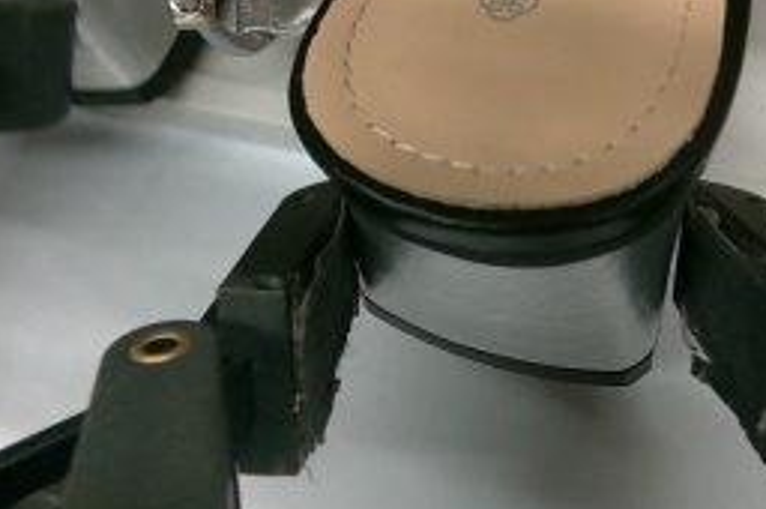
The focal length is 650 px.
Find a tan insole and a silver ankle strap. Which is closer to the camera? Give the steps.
Tan insole: pixel (516, 52), depth ≈ 7.8 cm
Silver ankle strap: pixel (273, 13), depth ≈ 13.8 cm
Comparison: 7.8 < 13.8
Closer: tan insole
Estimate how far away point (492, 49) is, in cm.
7.8
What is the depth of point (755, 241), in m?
0.077
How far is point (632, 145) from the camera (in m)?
0.068
